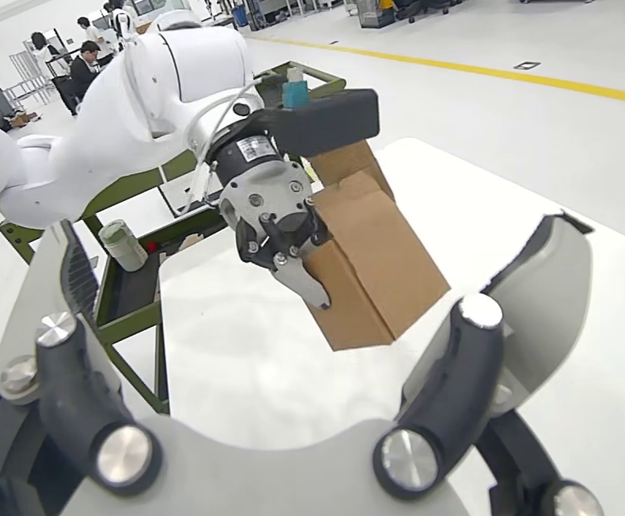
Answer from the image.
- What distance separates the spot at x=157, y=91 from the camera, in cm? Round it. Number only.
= 31
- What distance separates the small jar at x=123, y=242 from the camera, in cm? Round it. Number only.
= 97
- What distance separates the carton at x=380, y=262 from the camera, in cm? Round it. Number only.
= 29
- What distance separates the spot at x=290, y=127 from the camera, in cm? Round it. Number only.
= 22
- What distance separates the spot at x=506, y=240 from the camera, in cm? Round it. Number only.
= 54
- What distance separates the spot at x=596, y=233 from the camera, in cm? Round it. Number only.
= 50
